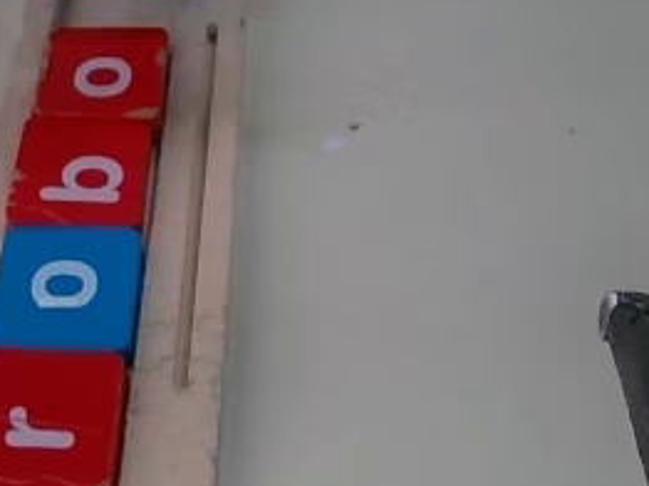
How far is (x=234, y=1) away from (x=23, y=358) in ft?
0.386

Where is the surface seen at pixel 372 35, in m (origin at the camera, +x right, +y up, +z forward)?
(0.012, 0.054, 0.259)

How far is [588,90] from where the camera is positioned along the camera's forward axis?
0.253 meters

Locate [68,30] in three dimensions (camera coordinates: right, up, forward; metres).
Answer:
(-0.065, 0.054, 0.243)

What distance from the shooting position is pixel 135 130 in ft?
0.743

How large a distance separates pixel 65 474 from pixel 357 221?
0.087 metres

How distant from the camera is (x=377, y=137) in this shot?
0.239m

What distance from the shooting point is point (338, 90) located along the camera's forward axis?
24.7 cm

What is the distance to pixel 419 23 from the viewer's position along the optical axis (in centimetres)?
26.2

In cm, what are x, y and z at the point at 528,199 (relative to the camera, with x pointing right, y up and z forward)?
(4.6, 1.0, 23.2)

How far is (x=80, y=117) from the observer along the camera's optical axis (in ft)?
0.745

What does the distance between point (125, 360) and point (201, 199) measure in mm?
46

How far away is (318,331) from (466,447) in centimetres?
3.8

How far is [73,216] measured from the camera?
0.211 metres

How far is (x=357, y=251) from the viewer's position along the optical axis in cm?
22.0

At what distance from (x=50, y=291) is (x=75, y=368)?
19 mm

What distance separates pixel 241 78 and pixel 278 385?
3.30 inches

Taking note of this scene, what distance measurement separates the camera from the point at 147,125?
8.97 inches
